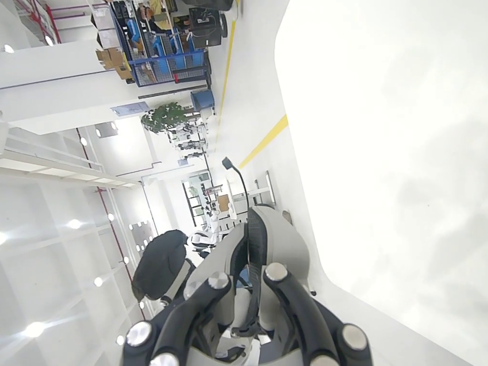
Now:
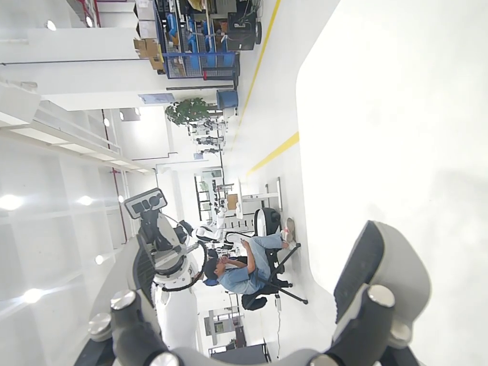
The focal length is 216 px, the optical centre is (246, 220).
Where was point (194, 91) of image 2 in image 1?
[167, 96]
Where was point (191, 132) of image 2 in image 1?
[171, 139]
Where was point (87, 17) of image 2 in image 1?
[46, 36]
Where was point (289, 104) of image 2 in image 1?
[267, 94]
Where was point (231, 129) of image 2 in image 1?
[212, 129]
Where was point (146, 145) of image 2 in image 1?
[128, 158]
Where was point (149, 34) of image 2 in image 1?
[112, 43]
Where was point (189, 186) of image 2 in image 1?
[178, 194]
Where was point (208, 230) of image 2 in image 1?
[203, 235]
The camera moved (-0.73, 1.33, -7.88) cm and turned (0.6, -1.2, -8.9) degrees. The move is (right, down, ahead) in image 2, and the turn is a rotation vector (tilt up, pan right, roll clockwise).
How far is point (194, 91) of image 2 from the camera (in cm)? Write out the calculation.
Match in image 1: (167, 96)
Lens distortion: small
With the camera's turn undone = (167, 96) rotated by (-0.6, 1.2, 8.9) degrees = (192, 90)
Shift in x = 192 − 194 = -2 px, too small to triangulate
Depth ≈ 485.9 cm
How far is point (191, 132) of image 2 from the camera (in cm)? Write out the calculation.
Match in image 1: (171, 139)
Lens distortion: small
With the camera's turn undone = (171, 139) rotated by (-0.6, 1.2, 8.9) degrees = (189, 132)
Shift in x = 189 − 191 = -2 px, too small to triangulate
Depth ≈ 633.5 cm
